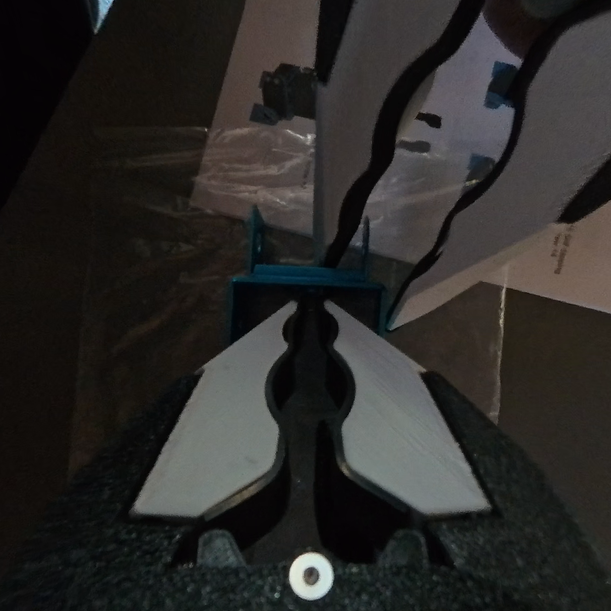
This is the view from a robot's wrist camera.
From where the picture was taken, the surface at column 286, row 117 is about 16.8 centimeters away.
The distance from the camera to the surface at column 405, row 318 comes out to 13.2 centimeters.
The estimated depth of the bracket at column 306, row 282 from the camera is 13.1 centimeters.
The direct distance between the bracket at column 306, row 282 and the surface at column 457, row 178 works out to 8.4 centimeters.
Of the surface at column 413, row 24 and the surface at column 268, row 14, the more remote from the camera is the surface at column 268, row 14.
